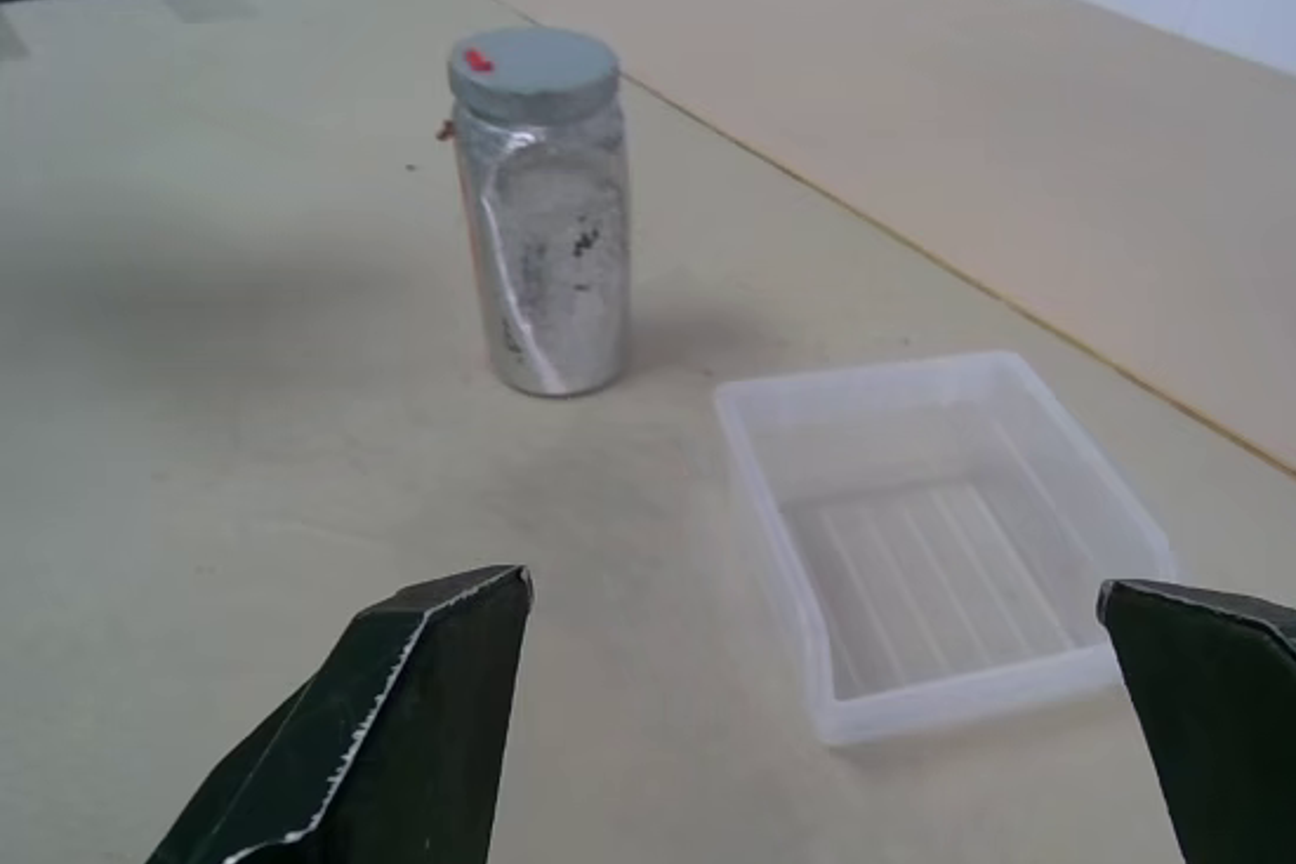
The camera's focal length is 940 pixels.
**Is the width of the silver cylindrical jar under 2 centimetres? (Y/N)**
N

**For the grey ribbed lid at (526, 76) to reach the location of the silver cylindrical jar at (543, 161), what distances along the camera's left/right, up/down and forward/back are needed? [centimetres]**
0.3 centimetres right / 2.2 centimetres down / 0.7 centimetres forward

